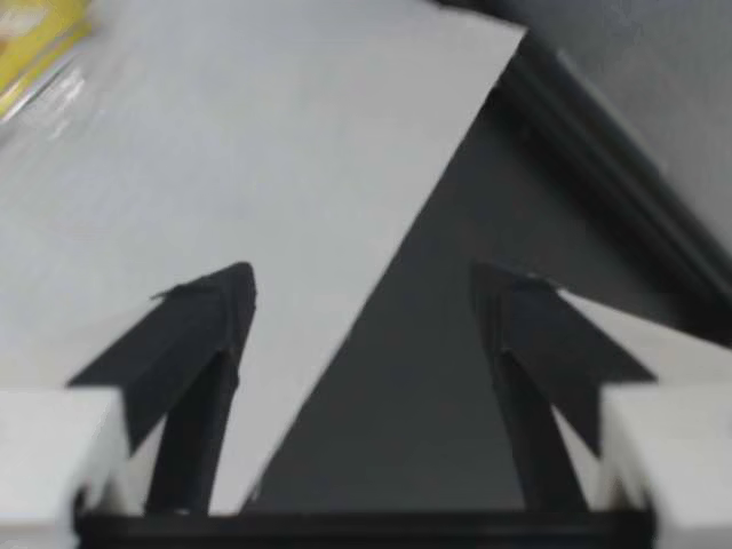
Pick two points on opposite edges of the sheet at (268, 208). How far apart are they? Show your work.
Physical size ≈ 13.5 cm
Endpoints: (73, 87), (379, 277)
Apparent size = √((379 − 73)² + (277 − 87)²) = 360 px
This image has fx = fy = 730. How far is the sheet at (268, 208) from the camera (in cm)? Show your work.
Depth = focal length × physical size / apparent size = 730 × 13.5 / 360 = 27.4 cm
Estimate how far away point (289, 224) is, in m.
0.286
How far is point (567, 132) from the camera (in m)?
0.355
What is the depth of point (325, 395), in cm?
28.6
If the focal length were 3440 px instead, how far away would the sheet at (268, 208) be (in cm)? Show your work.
Depth = focal length × physical size / apparent size = 3440 × 13.5 / 360 = 129.0 cm
